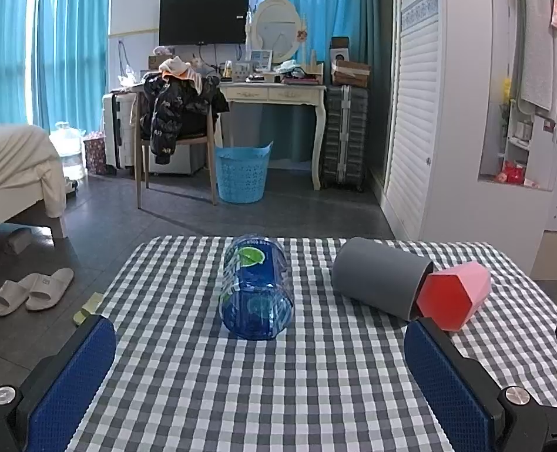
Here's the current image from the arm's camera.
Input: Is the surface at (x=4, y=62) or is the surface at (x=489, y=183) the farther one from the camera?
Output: surface at (x=4, y=62)
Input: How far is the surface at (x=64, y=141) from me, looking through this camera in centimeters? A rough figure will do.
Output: 246
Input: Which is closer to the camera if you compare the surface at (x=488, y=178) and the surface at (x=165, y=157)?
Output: surface at (x=488, y=178)
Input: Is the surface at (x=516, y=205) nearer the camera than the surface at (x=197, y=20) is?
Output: Yes.
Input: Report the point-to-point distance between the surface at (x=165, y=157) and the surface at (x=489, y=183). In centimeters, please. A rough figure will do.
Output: 150
